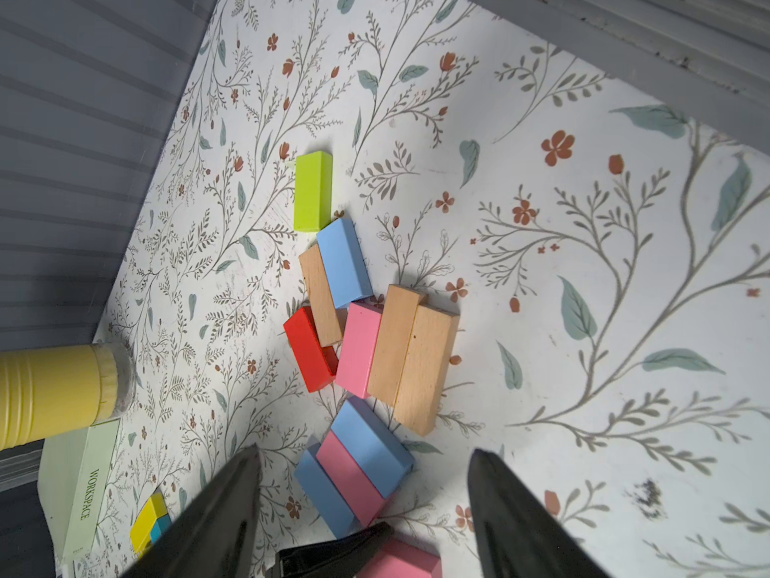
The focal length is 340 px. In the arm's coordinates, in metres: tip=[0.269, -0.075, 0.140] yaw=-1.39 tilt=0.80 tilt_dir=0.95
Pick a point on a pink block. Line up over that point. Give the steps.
Pink block: pixel (364, 499)
Where the gripper would land: (497, 385)
Offset right in the picture: about -0.092 m
Offset up in the picture: about -0.085 m
Picture right, in the arm's axes = (cos(yaw), sin(yaw)) = (cos(-1.39), sin(-1.39)) = (0.180, -0.984)
Picture up, in the arm's axes = (-sin(yaw), cos(yaw)) = (0.984, 0.180)
Move = offset right * picture right + offset up * picture up = -0.092 * (0.180, -0.984) + (-0.085) * (0.984, 0.180) = (-0.100, 0.075) m
Target = tip + move = (0.269, -0.075) + (-0.100, 0.075) = (0.169, 0.000) m
Length of the move = sqrt((-0.100)^2 + 0.075^2) = 0.125 m
Lined up to begin with (within 0.02 m)? 0.125 >= 0.02, so no
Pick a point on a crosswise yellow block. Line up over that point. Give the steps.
Crosswise yellow block: pixel (314, 164)
Where the gripper would land: (497, 385)
Offset right in the picture: about -0.136 m
Offset up in the picture: about 0.151 m
Picture right, in the arm's axes = (cos(yaw), sin(yaw)) = (cos(-1.39), sin(-1.39)) = (0.180, -0.984)
Picture up, in the arm's axes = (-sin(yaw), cos(yaw)) = (0.984, 0.180)
Move = offset right * picture right + offset up * picture up = -0.136 * (0.180, -0.984) + 0.151 * (0.984, 0.180) = (0.124, 0.161) m
Target = tip + move = (0.269, -0.075) + (0.124, 0.161) = (0.393, 0.086) m
Length of the move = sqrt(0.124^2 + 0.161^2) = 0.203 m
Lined up to begin with (within 0.02 m)? 0.203 >= 0.02, so no
